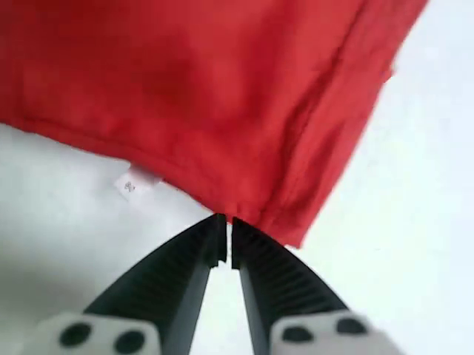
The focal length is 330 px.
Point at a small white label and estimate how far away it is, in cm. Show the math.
Position in the image: (137, 180)
Edge pixels: (126, 171), (146, 192)
Size in the image = sqrt((146 - 126)^2 + (192 - 171)^2) = 29 px
Actual size: about 1.5 cm
Distance = focal length * actual size / size in the image = 330 * 1.5 / 29 = 17.1 cm
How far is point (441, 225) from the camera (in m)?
0.193
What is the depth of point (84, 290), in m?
0.186
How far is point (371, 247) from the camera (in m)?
0.193
